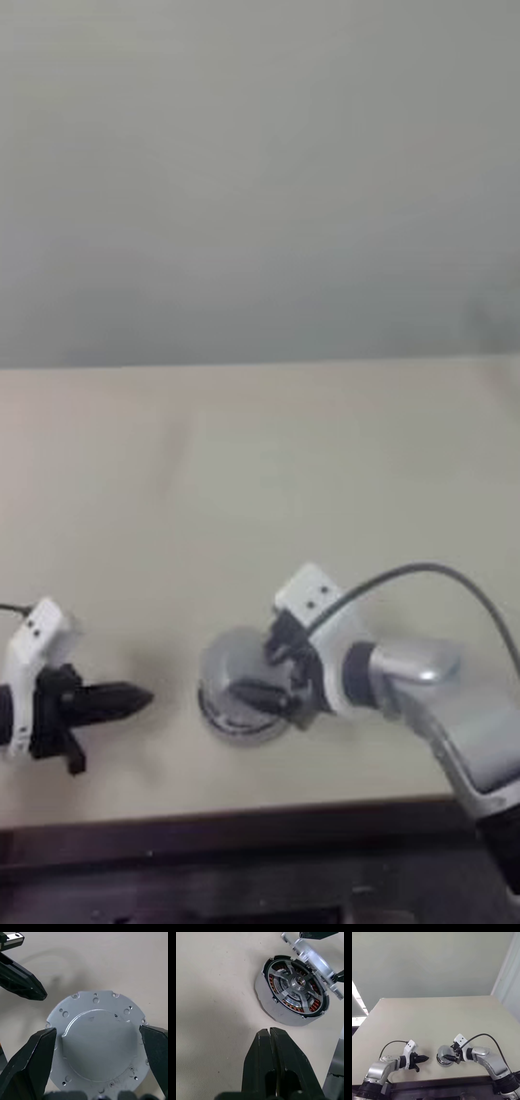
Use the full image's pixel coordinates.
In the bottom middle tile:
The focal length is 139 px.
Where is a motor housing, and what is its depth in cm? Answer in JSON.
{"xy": [271, 1006], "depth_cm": 14.4}
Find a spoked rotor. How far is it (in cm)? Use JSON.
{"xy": [296, 983], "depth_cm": 15.5}
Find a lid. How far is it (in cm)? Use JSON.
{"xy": [312, 959], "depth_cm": 12.3}
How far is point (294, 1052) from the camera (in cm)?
6.8
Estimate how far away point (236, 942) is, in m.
0.173
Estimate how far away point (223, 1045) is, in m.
0.117
